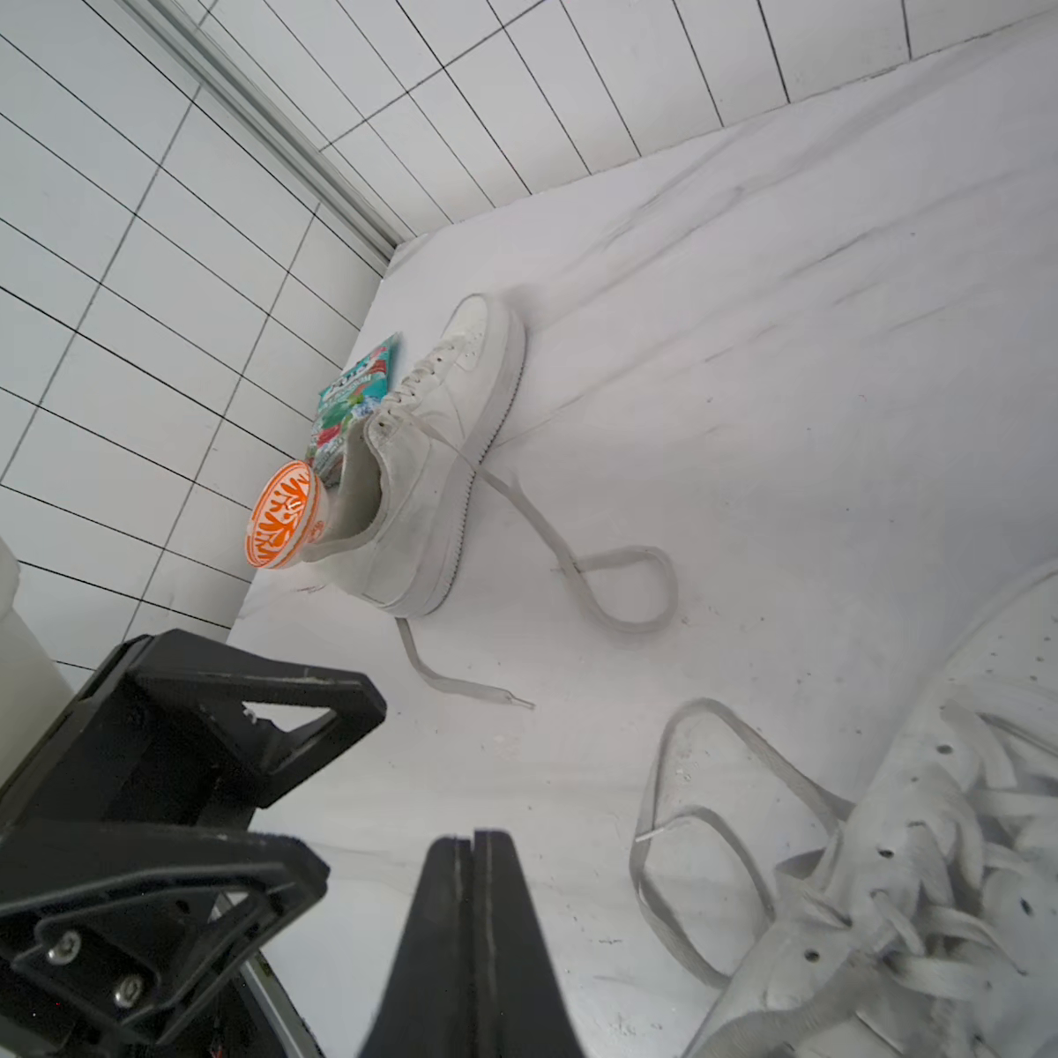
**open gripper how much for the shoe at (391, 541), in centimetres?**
10.6 cm

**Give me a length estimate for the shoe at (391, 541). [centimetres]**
26.7 cm

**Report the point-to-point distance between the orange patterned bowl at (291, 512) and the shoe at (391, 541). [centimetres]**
23.4 cm

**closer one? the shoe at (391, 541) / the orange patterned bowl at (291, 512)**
The shoe

